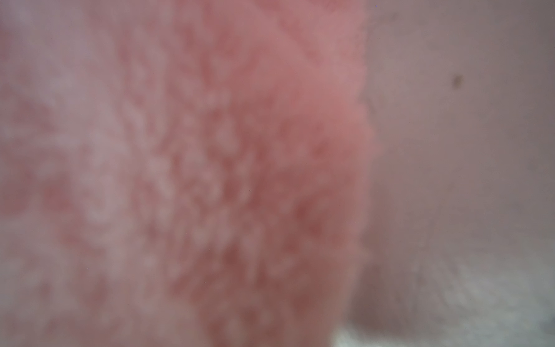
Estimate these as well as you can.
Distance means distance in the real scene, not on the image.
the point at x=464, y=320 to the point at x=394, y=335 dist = 0.025 metres
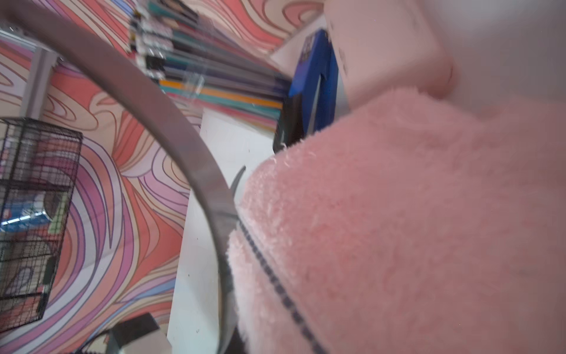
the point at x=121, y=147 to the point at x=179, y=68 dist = 0.545 metres
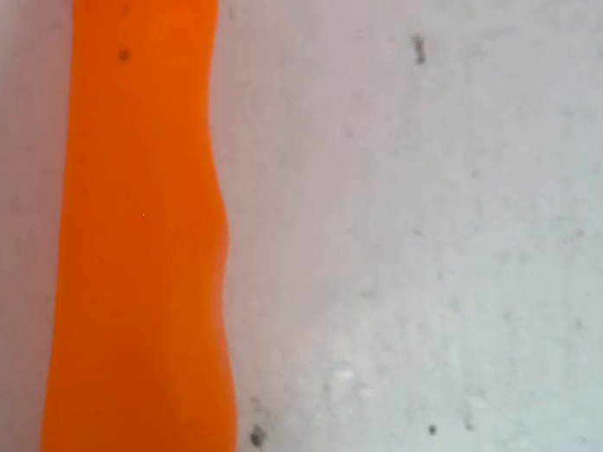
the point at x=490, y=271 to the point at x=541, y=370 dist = 0.020 metres
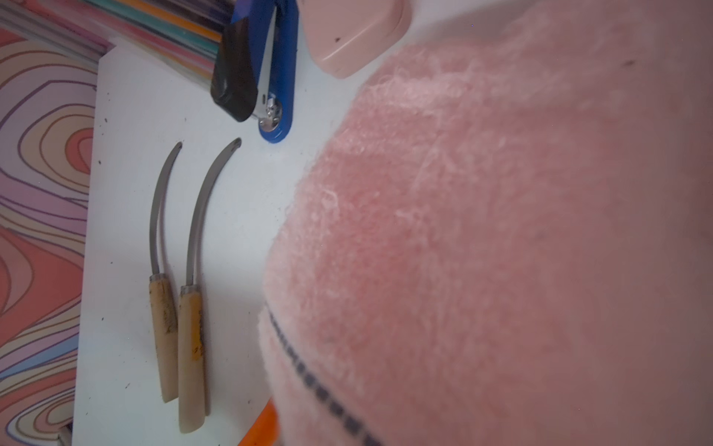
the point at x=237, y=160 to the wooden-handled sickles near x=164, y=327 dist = 0.202 metres
